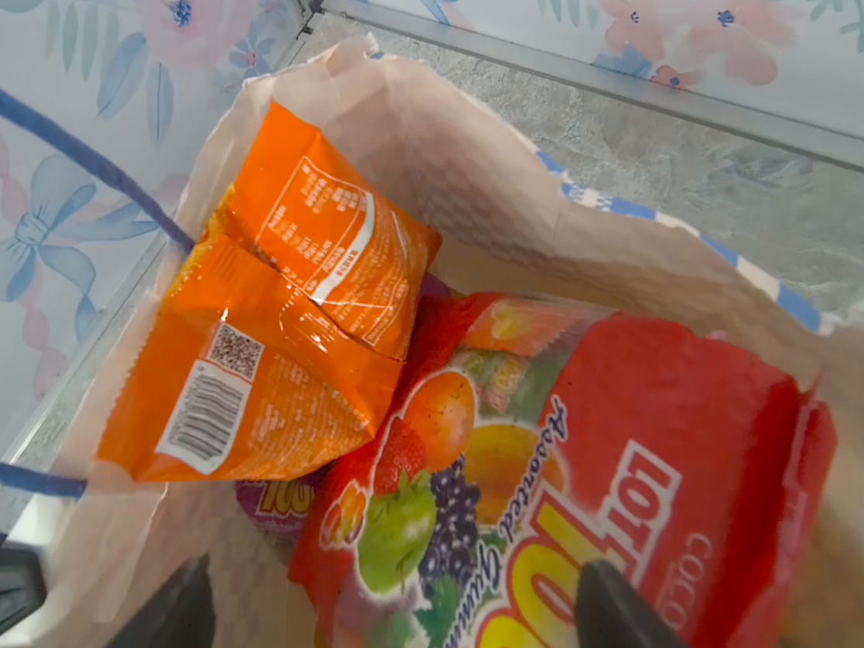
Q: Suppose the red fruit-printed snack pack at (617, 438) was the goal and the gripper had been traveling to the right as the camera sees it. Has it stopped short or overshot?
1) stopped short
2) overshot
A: 1) stopped short
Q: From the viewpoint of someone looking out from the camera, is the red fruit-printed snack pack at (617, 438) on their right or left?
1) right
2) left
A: 1) right
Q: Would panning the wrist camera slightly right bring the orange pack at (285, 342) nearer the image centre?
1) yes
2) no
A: 2) no
